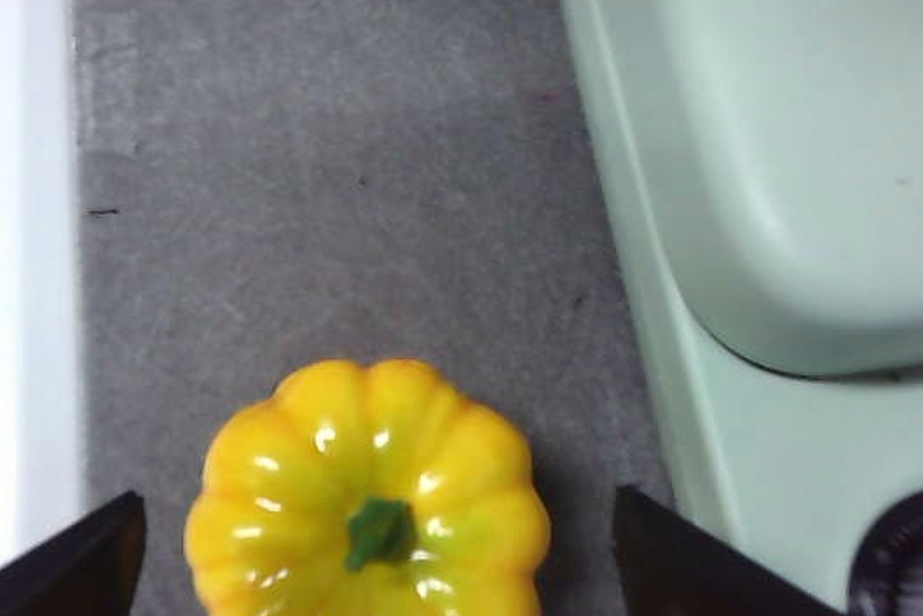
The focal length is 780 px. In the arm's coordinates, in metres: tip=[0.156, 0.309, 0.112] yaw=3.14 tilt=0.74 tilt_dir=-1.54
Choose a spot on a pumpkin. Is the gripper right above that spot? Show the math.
Pumpkin: at (369, 545)
Spot straight below the gripper: (386, 538)
Gap right in the image ≈ -0.003 m
Gap up in the image ≈ -0.001 m
Image right, in the arm's axes = (cos(yaw), sin(yaw)) = (cos(3.14), sin(3.14)) = (-1.000, 0.002)
Image up, in the arm's axes = (-sin(yaw), cos(yaw)) = (-0.002, -1.000)
Move = gap right · image right + gap up · image up = -0.003 · (-1.000, 0.002) + (-0.001) · (-0.002, -1.000) = (0.003, 0.001) m
Goal = tip + move = (0.156, 0.309) + (0.003, 0.001) = (0.159, 0.310) m
Length of the move = √(0.003² + 0.001²) = 0.003 m
Lined up (within 0.02 m)? 0.003 < 0.02, so yes
